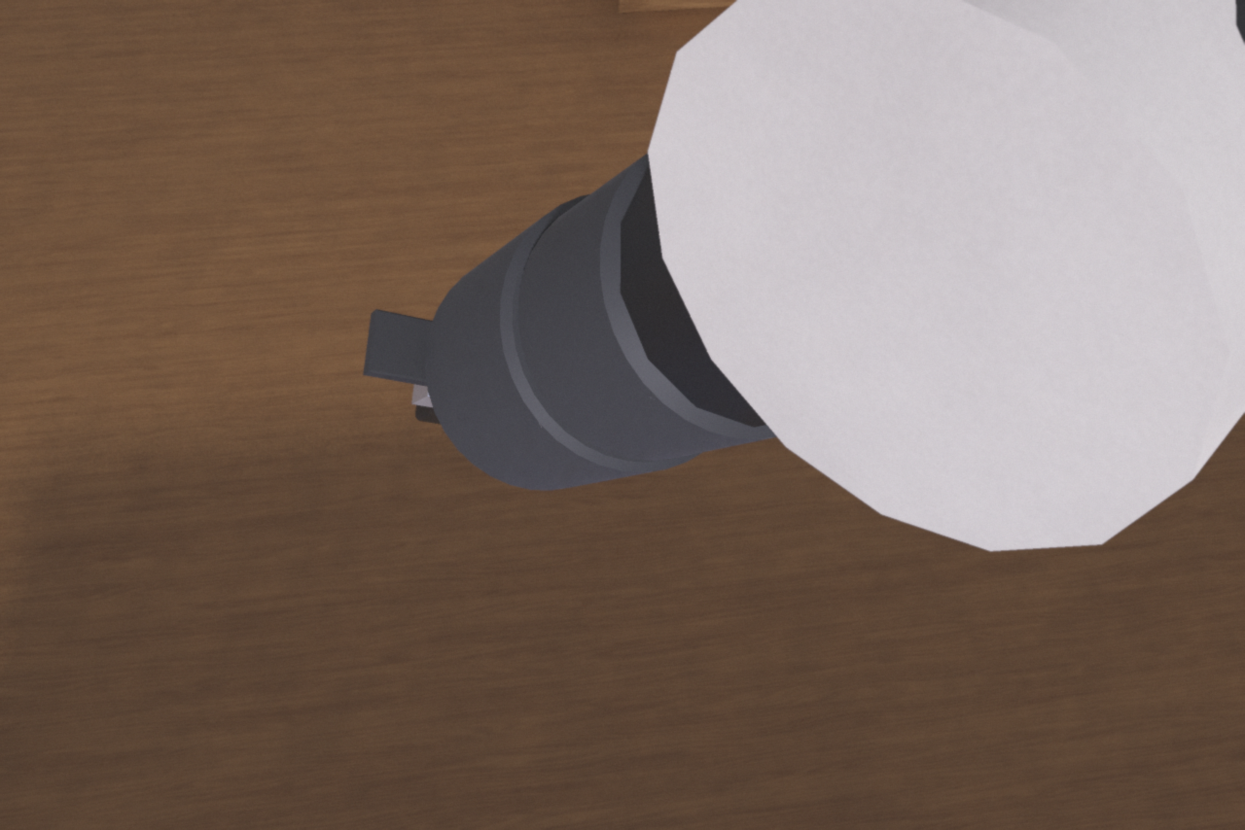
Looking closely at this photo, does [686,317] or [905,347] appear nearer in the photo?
[905,347]

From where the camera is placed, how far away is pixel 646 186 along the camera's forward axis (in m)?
0.19

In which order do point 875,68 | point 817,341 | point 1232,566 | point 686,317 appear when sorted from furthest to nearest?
point 1232,566
point 686,317
point 817,341
point 875,68

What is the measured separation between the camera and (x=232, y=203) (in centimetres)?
200.8

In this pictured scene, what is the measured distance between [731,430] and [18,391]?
5.897 feet

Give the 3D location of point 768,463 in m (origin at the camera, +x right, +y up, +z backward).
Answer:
(0.219, -0.072, -1.651)

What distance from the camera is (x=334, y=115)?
218.2 cm

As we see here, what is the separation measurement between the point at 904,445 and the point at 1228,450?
1.78 metres

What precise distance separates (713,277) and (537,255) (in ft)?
0.28

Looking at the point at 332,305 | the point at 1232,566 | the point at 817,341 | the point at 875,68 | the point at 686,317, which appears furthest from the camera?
the point at 332,305

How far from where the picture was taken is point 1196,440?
0.10m

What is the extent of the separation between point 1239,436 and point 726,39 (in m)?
1.84

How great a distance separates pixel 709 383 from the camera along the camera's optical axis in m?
0.18

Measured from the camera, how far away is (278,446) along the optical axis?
5.434 ft

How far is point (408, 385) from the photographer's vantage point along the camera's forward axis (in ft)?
5.70

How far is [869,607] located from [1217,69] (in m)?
1.46

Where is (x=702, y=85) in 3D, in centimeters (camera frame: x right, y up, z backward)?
(0.9, 3.7, -12.3)

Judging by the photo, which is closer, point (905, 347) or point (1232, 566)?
point (905, 347)

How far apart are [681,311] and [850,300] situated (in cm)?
5.2

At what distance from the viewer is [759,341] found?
142 millimetres

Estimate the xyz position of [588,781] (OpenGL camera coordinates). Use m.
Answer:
(-0.041, -0.445, -1.338)

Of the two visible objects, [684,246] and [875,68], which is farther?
[684,246]

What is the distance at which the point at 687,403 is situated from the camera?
192 millimetres
